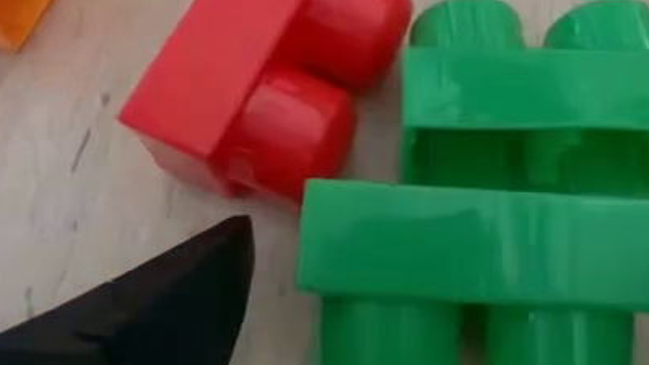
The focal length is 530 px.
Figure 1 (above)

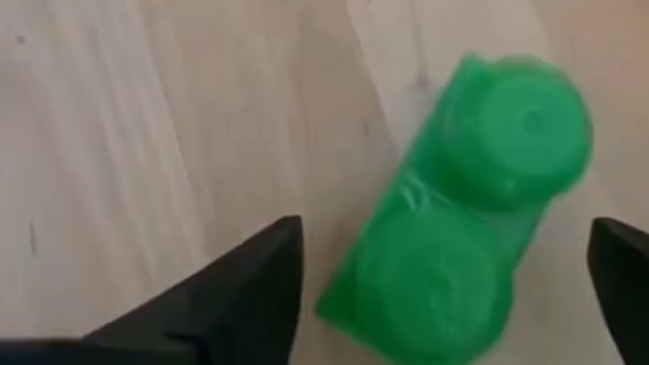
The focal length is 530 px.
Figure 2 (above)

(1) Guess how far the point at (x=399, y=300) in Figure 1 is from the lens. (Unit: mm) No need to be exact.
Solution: 87
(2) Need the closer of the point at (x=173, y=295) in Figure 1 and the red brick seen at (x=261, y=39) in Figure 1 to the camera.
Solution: point at (x=173, y=295) in Figure 1
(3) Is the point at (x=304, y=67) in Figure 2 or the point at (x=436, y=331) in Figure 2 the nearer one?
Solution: point at (x=436, y=331) in Figure 2
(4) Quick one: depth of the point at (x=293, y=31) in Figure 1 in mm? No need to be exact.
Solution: 106
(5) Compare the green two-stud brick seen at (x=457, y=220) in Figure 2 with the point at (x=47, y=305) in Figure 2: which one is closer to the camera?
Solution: green two-stud brick seen at (x=457, y=220) in Figure 2
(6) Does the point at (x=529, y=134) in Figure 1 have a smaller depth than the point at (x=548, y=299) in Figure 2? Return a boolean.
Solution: True
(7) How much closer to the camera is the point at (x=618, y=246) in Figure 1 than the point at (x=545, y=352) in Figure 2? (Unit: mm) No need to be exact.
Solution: 38
